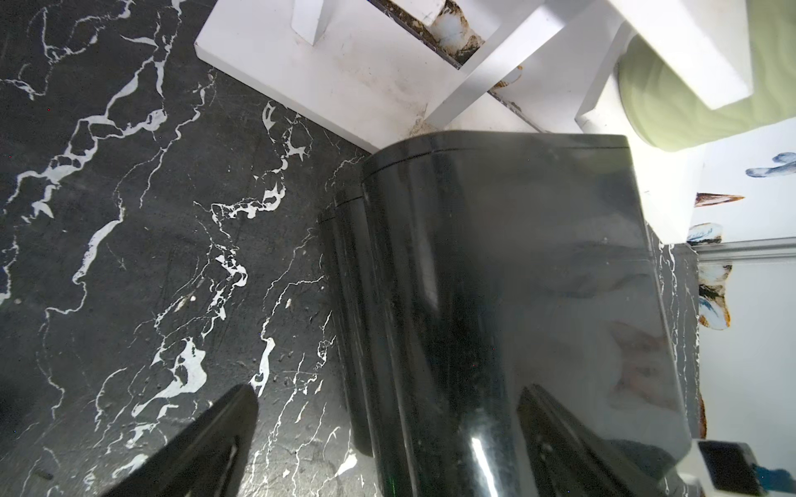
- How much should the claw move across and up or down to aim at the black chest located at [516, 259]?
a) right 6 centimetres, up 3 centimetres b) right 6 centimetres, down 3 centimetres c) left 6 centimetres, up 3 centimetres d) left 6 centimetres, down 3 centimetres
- a
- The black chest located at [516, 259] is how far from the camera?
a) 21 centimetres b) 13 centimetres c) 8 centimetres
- b
